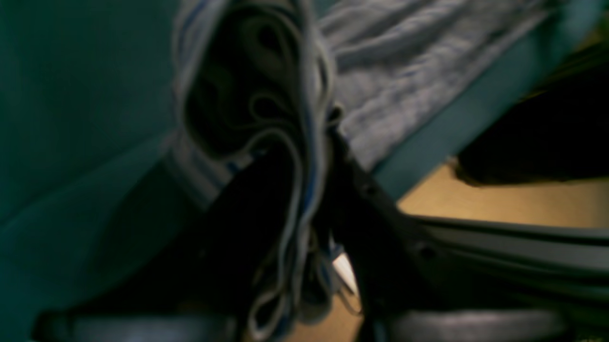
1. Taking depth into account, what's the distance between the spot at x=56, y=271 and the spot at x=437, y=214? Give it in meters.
Approx. 1.251 meters
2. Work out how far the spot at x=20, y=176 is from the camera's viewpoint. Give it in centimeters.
Approx. 17.7 centimeters
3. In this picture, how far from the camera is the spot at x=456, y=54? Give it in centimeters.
Approx. 27.3 centimeters
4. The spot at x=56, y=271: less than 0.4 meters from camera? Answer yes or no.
Yes
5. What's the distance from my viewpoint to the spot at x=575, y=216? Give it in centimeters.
Approx. 138.7 centimeters
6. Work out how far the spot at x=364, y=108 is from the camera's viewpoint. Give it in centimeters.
Approx. 24.1 centimeters
